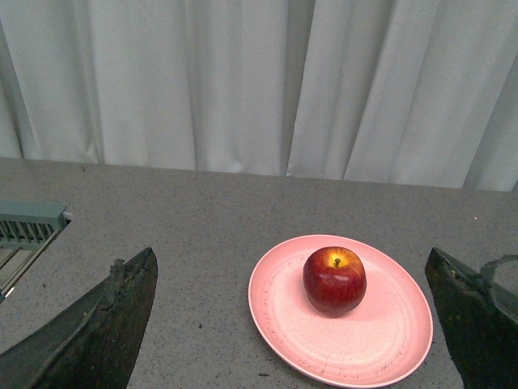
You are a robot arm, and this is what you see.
### Depth of the grey-green slotted fixture from the viewer (centimetres)? Digits only.
57.7

### Ignore everything else; how wide is the apple (centimetres)? Digits only.
7.4

### Please give distance of the grey-green slotted fixture @ x=29, y=227 from the apple @ x=334, y=280. I need it in centimetres. Digits only.
54.3

